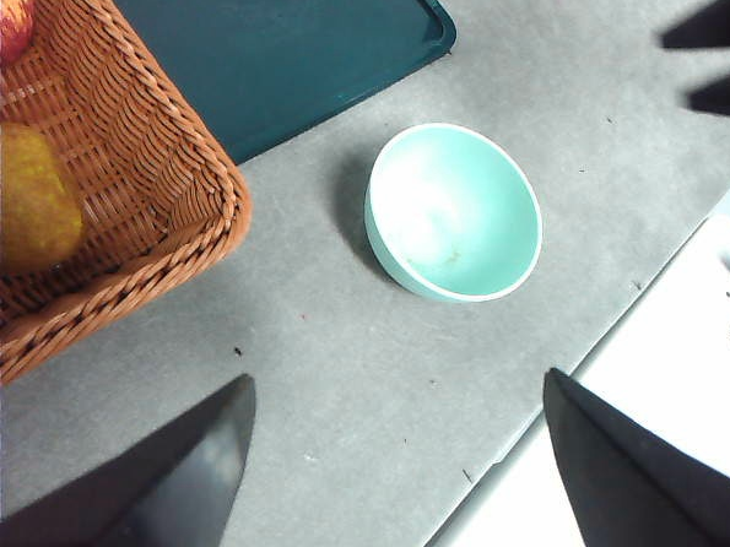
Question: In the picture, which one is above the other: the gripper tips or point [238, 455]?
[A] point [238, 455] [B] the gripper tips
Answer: B

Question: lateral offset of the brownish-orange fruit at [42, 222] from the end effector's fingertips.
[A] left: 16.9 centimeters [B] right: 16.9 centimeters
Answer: A

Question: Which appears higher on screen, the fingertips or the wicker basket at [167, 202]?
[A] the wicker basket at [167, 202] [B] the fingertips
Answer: A

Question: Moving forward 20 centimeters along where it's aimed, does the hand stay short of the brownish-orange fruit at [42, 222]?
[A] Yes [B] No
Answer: B

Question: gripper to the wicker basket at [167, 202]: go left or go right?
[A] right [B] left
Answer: B

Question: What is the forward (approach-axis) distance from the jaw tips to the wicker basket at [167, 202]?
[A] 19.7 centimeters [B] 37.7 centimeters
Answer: A

